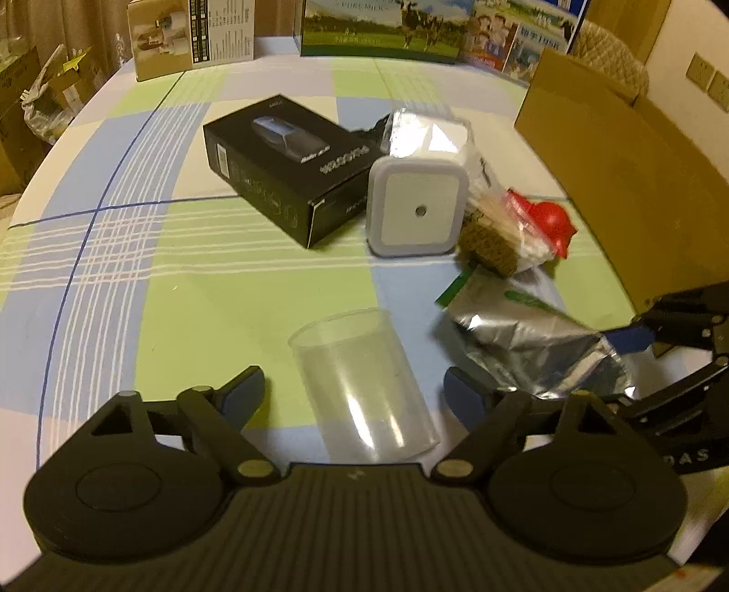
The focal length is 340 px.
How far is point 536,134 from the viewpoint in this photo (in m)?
0.339

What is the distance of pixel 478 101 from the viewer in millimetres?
415

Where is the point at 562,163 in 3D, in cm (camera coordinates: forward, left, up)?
(30.4, -22.6, 13.8)

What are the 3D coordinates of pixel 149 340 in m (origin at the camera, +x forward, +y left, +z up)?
(0.180, 0.127, -0.031)

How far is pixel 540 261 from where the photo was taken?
7.80 inches

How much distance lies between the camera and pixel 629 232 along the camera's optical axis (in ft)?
0.749

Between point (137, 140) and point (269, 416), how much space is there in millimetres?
324

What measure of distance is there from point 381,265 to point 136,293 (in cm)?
16.9

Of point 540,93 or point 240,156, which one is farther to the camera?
point 540,93

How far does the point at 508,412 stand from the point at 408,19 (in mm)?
589

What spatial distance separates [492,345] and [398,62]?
504 mm

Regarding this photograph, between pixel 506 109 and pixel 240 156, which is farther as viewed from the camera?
pixel 506 109

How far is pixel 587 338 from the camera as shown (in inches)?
5.95

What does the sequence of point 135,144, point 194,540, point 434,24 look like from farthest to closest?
point 434,24 > point 135,144 > point 194,540

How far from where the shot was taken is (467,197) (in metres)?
0.196

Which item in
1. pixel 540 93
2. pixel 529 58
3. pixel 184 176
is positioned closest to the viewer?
pixel 184 176

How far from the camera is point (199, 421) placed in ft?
0.248

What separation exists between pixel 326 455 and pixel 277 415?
33mm

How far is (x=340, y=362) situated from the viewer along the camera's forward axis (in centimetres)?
18.4

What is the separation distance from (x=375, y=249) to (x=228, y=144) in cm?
13.0

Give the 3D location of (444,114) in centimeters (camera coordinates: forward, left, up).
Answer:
(37.2, -10.9, 21.8)

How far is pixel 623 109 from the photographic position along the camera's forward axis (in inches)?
7.91

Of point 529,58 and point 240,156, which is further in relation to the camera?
point 529,58
